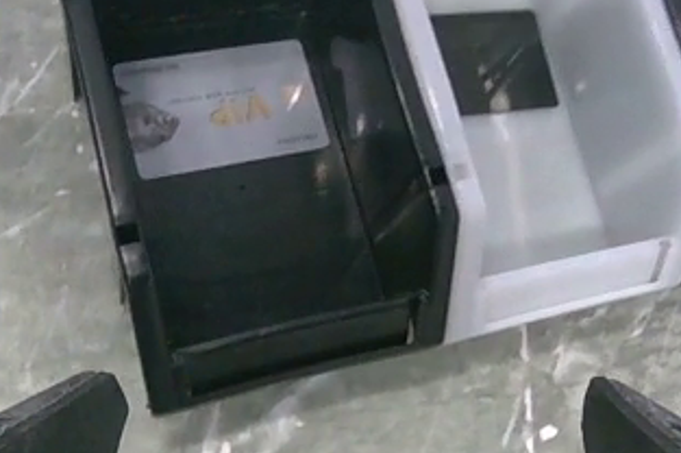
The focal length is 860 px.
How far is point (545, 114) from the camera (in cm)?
42.4
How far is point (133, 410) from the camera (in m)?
0.341
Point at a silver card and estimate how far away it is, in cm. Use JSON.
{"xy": [227, 114], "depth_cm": 37.5}
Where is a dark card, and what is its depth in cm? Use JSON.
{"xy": [486, 59], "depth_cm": 42.0}
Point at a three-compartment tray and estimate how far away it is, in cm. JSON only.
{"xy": [407, 234], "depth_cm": 33.9}
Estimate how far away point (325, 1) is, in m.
0.367
